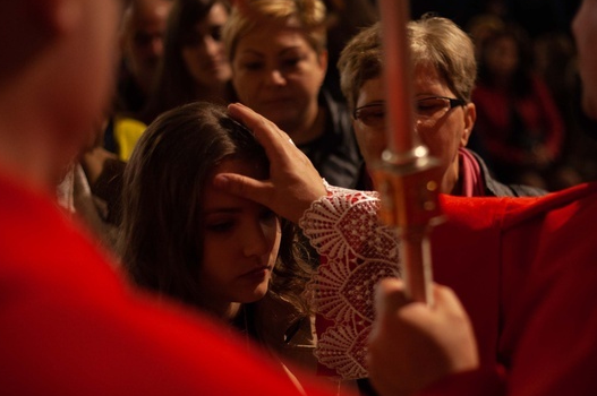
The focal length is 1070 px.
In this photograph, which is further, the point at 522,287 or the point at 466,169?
the point at 466,169

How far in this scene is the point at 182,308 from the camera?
2213 millimetres

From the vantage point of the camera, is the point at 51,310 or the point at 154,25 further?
the point at 154,25

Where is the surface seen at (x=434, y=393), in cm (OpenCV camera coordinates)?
(16, 23, 126)

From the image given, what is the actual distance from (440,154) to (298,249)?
0.50 m

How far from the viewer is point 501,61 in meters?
6.43

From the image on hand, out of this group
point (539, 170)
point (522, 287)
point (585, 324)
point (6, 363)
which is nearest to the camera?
point (6, 363)

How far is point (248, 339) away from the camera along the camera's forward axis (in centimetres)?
238

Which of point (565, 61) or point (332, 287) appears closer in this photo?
point (332, 287)

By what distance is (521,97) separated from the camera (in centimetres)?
652

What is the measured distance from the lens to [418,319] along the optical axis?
50.1 inches

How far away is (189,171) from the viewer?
229 centimetres

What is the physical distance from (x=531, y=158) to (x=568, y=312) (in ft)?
17.3

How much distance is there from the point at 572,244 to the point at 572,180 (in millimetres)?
5114

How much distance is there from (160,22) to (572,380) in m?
3.74

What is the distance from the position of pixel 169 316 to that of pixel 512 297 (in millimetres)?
920

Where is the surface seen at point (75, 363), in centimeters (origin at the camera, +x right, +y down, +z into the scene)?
(-18, 14, 89)

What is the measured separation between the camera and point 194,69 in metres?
4.08

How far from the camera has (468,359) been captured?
4.27 feet

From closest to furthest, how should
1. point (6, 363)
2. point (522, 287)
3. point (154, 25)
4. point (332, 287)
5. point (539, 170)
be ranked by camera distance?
1. point (6, 363)
2. point (522, 287)
3. point (332, 287)
4. point (154, 25)
5. point (539, 170)

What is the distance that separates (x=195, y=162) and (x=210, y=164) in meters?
0.03

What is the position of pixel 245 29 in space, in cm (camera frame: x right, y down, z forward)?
(-17, -55, 349)

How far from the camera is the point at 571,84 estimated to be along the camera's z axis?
6.73m
